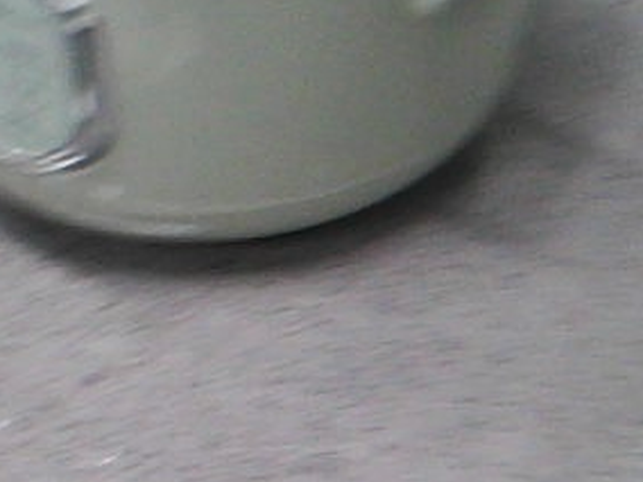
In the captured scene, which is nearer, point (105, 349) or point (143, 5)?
point (143, 5)

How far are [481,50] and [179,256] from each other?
12.6cm

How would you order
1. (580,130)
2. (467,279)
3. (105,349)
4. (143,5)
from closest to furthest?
(143,5) < (105,349) < (467,279) < (580,130)

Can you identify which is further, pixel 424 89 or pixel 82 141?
pixel 424 89

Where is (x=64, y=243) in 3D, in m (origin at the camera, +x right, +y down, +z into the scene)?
(-0.095, 0.000, 0.406)

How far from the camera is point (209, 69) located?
33.3 centimetres

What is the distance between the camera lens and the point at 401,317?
0.392 meters

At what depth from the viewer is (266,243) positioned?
1.360ft

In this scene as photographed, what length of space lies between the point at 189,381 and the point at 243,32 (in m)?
0.114

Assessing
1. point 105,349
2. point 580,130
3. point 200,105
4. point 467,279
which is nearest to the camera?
point 200,105

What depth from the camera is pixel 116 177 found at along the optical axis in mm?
360

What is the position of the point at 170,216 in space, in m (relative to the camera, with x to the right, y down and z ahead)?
(-0.050, -0.009, 0.372)

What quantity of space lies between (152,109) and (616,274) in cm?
18.1

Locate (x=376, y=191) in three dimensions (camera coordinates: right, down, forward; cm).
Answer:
(1.9, -1.7, 39.4)

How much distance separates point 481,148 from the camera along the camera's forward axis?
1.513ft

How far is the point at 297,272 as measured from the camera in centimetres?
40.4

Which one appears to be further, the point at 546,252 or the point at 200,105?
the point at 546,252

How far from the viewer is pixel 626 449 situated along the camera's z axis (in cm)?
35.9

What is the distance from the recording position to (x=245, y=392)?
363 millimetres

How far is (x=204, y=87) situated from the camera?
337mm

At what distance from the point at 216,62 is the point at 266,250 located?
0.097 metres

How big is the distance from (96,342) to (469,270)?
0.137 m

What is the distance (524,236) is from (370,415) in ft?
0.344
